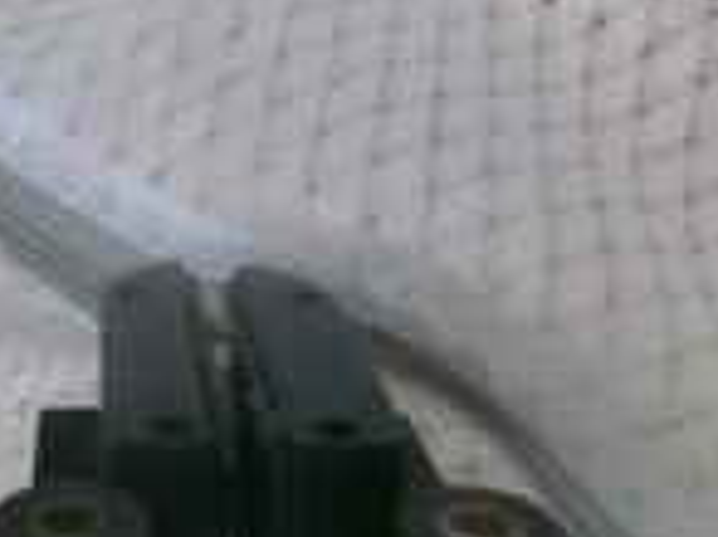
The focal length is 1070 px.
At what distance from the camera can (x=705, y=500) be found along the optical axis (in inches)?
4.14

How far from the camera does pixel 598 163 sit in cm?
13.8

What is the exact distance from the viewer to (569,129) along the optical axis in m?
0.140

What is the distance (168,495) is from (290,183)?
0.062 m

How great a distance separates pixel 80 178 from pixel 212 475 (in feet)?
0.220

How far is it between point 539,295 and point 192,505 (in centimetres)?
5.5

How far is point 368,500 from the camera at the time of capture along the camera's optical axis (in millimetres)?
75

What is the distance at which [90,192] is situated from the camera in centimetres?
13.0

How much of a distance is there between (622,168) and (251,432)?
7.2 cm

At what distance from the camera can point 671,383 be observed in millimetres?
122

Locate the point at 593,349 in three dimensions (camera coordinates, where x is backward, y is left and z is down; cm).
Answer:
(-11.8, -2.3, 0.8)

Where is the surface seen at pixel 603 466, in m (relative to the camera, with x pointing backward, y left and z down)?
(-0.106, -0.022, 0.018)

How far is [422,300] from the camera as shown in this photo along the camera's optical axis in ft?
0.376

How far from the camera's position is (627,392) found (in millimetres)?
115

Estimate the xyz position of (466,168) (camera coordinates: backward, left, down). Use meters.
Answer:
(-0.138, -0.012, -0.012)

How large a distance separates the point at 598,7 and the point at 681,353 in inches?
1.77

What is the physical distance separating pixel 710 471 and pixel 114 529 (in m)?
0.065

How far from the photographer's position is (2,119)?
0.456 feet
